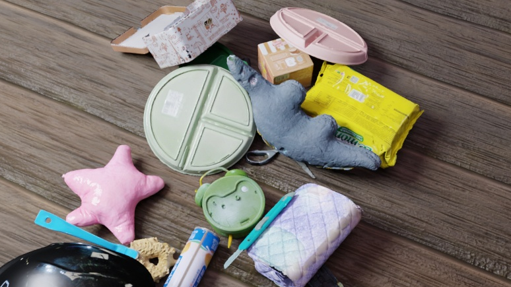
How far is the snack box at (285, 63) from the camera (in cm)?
131.4
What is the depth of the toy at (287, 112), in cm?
118.1
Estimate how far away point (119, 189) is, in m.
1.106
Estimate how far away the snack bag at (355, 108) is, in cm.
123.7
